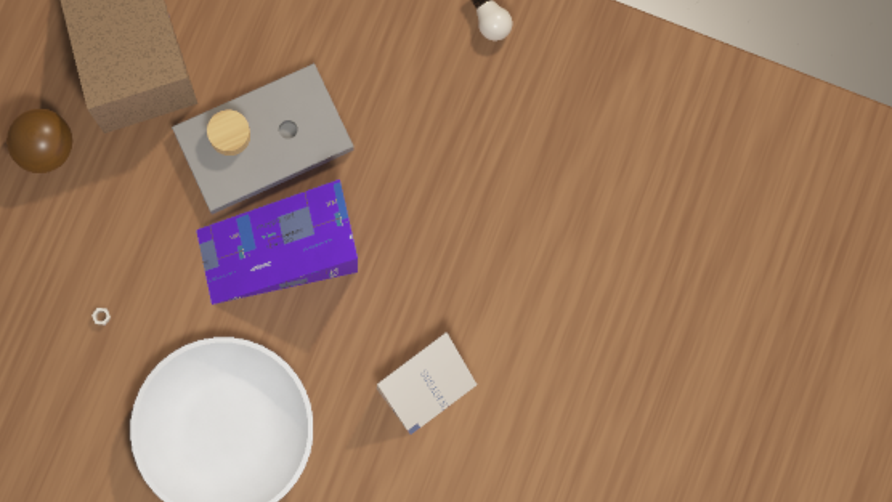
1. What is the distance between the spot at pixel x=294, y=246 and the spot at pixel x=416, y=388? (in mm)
112
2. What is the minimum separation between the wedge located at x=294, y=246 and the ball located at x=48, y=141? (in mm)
90
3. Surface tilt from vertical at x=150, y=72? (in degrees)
60
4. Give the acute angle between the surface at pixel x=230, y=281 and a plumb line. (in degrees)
56
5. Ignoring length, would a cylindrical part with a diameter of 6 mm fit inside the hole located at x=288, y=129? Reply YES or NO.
YES.
